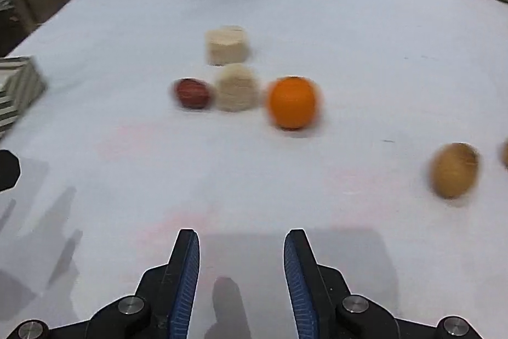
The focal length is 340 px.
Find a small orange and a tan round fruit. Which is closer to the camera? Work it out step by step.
Small orange: pixel (292, 101), depth ≈ 18.6 cm
Tan round fruit: pixel (456, 163), depth ≈ 13.9 cm
Depths: 13.9 < 18.6
Closer: tan round fruit
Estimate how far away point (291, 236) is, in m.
0.11
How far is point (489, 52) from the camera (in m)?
0.22
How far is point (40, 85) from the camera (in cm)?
28.3
